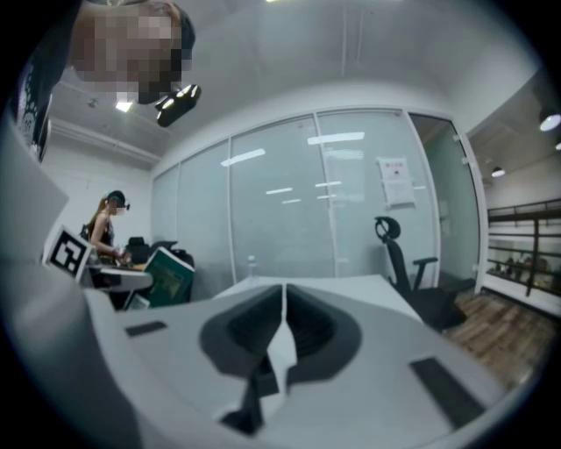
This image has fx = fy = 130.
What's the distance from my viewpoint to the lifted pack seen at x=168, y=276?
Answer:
Measured from the camera, the lifted pack seen at x=168, y=276 is 18.8 centimetres away.
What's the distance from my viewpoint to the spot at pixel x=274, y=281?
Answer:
Measured from the camera, the spot at pixel x=274, y=281 is 91.4 centimetres away.
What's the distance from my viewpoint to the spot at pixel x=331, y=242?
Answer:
Measured from the camera, the spot at pixel x=331, y=242 is 113.4 centimetres away.
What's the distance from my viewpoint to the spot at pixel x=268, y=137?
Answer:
Measured from the camera, the spot at pixel x=268, y=137 is 135.7 centimetres away.
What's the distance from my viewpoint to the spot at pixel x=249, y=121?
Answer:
Measured from the camera, the spot at pixel x=249, y=121 is 146.4 centimetres away.
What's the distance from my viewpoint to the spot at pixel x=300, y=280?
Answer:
Measured from the camera, the spot at pixel x=300, y=280 is 89.7 centimetres away.
